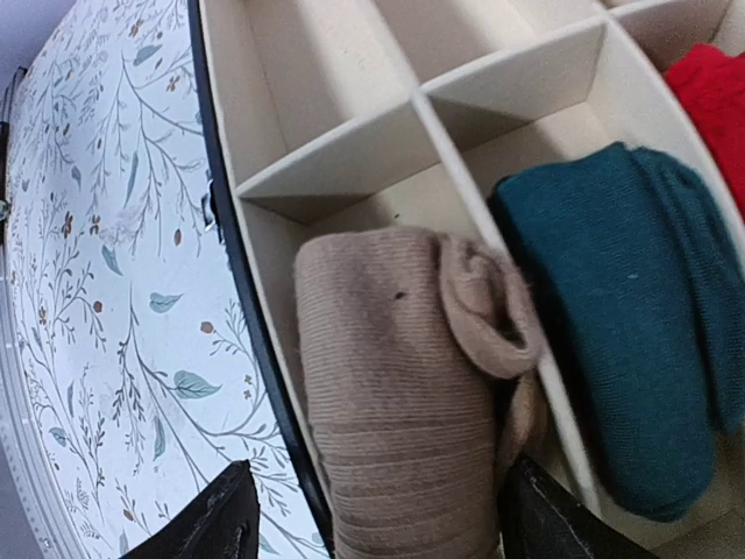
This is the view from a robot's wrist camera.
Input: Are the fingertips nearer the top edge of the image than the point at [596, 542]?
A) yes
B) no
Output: A)
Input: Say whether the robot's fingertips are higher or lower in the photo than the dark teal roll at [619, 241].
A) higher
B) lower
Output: B)
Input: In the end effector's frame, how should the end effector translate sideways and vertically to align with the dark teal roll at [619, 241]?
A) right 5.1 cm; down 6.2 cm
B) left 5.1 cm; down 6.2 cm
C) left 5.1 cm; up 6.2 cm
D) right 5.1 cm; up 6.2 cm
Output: D)
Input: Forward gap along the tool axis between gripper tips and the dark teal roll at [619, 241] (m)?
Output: 0.008 m.
